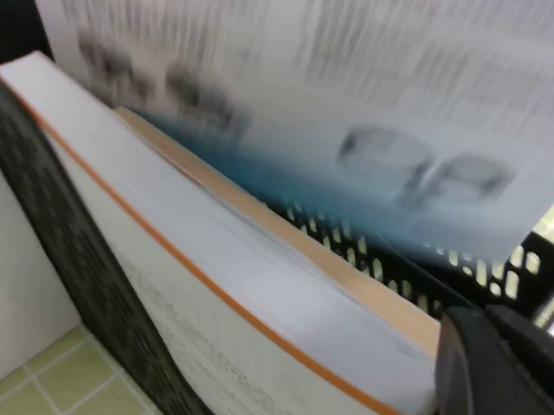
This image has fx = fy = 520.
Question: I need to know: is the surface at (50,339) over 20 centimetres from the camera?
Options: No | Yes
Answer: Yes

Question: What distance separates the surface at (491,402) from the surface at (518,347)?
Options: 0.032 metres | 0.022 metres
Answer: 0.022 metres

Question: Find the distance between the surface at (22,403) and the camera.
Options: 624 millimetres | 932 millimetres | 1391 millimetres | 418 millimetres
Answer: 418 millimetres

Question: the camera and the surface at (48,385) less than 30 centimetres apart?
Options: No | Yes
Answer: No

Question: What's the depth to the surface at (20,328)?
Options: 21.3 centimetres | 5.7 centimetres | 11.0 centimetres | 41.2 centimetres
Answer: 41.2 centimetres

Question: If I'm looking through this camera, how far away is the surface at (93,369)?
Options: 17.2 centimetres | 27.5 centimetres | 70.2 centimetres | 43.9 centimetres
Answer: 43.9 centimetres

